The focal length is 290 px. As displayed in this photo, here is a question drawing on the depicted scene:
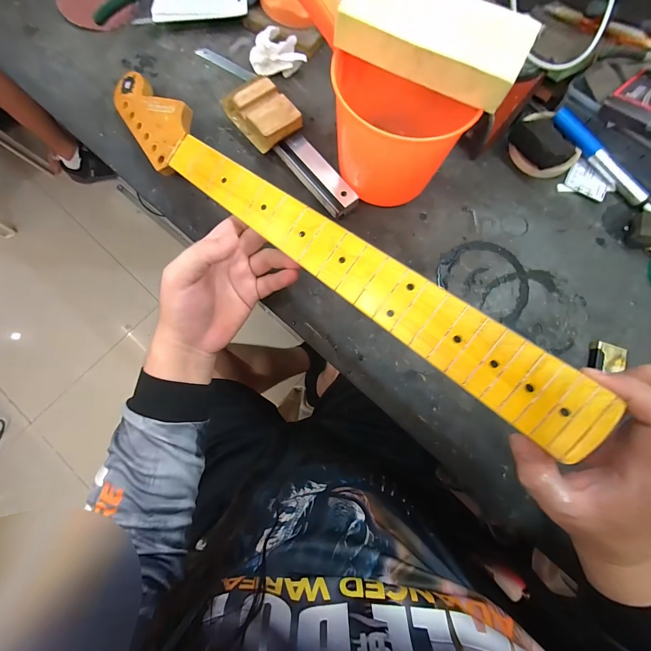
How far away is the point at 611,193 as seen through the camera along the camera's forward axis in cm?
40.3

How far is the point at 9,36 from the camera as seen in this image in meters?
0.441

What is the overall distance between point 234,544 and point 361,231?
0.404 m

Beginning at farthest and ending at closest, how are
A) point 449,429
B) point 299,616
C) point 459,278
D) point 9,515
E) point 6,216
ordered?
1. point 6,216
2. point 9,515
3. point 459,278
4. point 449,429
5. point 299,616

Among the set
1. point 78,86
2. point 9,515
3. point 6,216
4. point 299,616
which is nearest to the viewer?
point 299,616

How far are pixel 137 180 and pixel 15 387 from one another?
1.244 meters

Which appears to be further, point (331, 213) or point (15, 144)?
point (15, 144)

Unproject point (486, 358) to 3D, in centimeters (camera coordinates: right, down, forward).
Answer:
(11.8, 2.4, 21.6)

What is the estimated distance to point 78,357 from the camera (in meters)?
1.216

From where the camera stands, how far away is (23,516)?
3.697 ft

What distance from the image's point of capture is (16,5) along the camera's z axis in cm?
45.4

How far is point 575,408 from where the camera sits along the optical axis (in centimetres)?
19.5

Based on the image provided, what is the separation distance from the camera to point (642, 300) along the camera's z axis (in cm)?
37.5

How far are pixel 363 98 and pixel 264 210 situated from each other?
199 mm

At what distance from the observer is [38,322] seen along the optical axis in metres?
1.189

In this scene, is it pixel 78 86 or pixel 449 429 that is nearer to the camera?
pixel 449 429

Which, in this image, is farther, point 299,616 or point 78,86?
point 78,86

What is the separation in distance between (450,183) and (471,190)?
0.030m

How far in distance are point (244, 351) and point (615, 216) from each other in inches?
27.89

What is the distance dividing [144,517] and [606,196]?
2.248ft

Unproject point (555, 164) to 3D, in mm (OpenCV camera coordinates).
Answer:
(302, -211, 386)

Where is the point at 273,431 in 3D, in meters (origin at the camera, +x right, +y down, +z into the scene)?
(-0.093, 0.189, 0.524)

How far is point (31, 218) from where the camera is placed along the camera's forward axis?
4.026ft
